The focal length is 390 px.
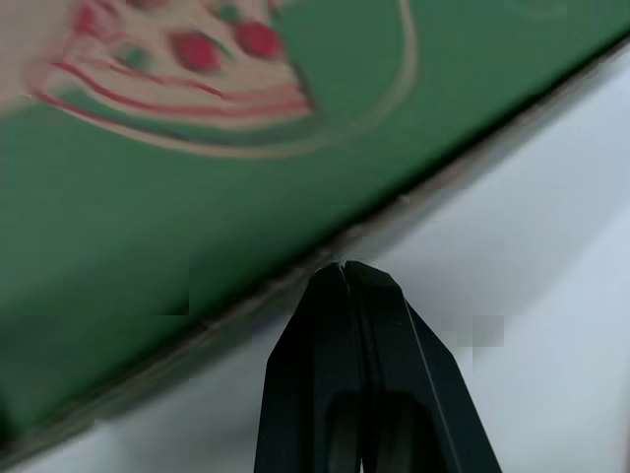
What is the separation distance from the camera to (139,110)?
7.7 centimetres

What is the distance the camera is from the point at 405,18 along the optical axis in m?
0.089

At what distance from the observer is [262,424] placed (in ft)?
0.193

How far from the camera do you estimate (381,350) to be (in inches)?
2.47

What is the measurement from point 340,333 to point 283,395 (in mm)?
14

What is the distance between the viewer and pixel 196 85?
7.9 centimetres

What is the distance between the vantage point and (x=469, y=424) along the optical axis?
0.058m

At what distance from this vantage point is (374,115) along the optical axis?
0.086 metres

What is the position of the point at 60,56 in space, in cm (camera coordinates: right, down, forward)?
(-5.0, -3.5, 7.5)

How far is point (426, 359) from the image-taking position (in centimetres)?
6.4

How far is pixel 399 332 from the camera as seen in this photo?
66 mm

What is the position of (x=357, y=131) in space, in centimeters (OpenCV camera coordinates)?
(0.9, -2.3, 8.4)

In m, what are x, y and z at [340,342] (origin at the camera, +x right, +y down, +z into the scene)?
(0.004, 0.018, 0.064)
